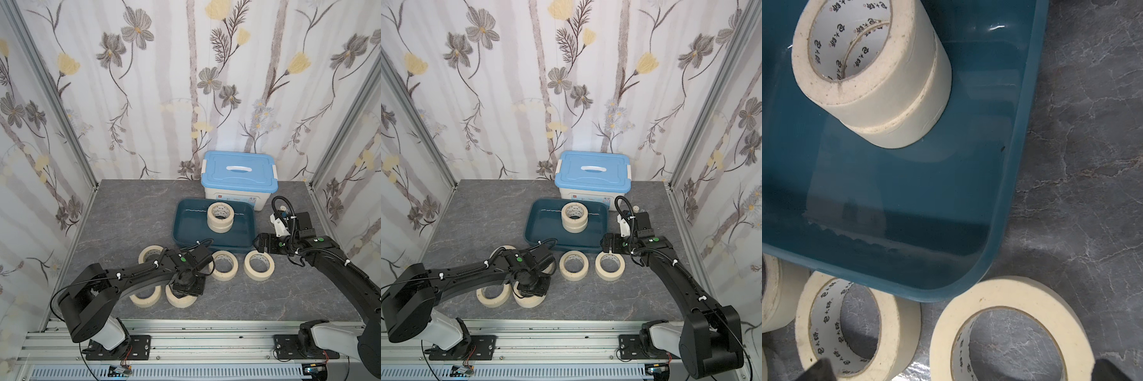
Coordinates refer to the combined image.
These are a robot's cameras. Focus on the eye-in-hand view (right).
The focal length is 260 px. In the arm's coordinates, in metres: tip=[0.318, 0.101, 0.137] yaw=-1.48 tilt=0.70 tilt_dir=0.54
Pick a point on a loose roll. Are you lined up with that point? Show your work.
Loose roll: pixel (1009, 293)
Where the gripper would land if lowered straight down: (1014, 316)
Offset right in the picture ≈ 0.002 m
Offset up in the picture ≈ 0.020 m
Picture right, in the arm's axes = (cos(yaw), sin(yaw)) = (cos(-1.48), sin(-1.48)) = (0.091, -0.996)
Picture up, in the arm's axes = (-sin(yaw), cos(yaw)) = (0.996, 0.091)
Move = offset right × picture right + offset up × picture up = 0.002 × (0.091, -0.996) + 0.020 × (0.996, 0.091) = (0.020, 0.000) m
Target = tip + move = (0.318, 0.101) + (0.020, 0.000) = (0.338, 0.101) m
Distance to move = √(0.020² + 0.000²) = 0.02000 m
Lined up (within 0.02 m)? 0.02000 ≥ 0.02, so no
